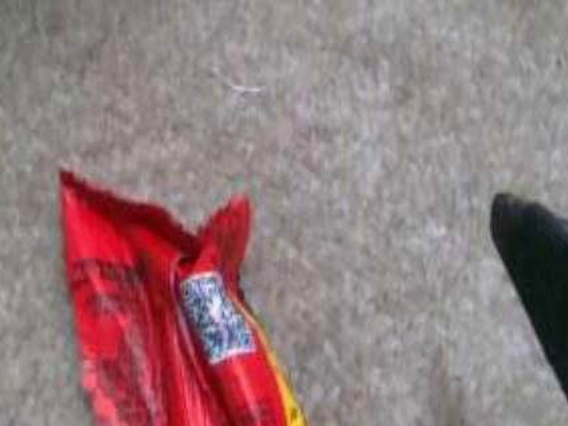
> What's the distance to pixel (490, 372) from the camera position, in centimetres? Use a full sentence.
The distance from the camera to pixel (490, 372) is 17.7 cm.
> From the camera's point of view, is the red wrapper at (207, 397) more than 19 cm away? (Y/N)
N.
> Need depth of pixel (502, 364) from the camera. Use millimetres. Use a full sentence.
Pixel (502, 364) is at a depth of 179 mm.
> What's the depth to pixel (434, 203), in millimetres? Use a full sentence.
Seen from the camera, pixel (434, 203) lies at a depth of 192 mm.
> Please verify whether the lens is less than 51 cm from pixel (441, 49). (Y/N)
Y.
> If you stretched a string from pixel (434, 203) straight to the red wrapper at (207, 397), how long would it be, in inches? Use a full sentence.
Measured point to point, pixel (434, 203) and the red wrapper at (207, 397) are 3.4 in apart.
